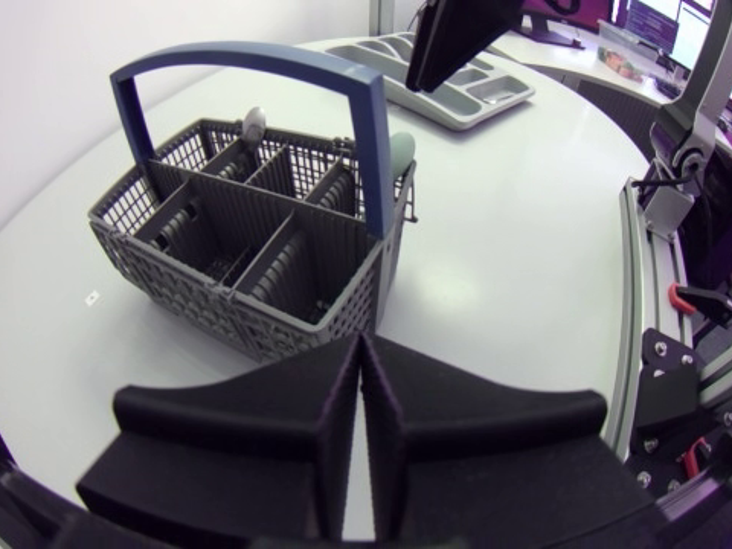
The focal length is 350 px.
How far is the spot at (112, 188) from me, looking through this camera? Answer in a sentence.
In camera coordinates, the spot at (112, 188) has a depth of 218 millimeters.
is the camera less than 100 millimeters away from the spot at (260, 183)
no
How far does the spot at (624, 202) lie from the point of view of this shot? Answer in a sentence.
The range from the camera to the spot at (624, 202) is 386 millimeters.
I need to know which is nearer the camera, the spot at (185, 371) or the spot at (424, 462). Answer in a sentence.
The spot at (185, 371) and the spot at (424, 462) differ in depth, and the closer of them is the spot at (424, 462).
How far does the camera sit from the spot at (398, 101)? Tell me briefly.
The spot at (398, 101) is at a depth of 526 millimeters.
What's the z-distance of the spot at (331, 32) from the camera? Answer in a sentence.
In this image, the depth of the spot at (331, 32) is roughly 997 millimeters.
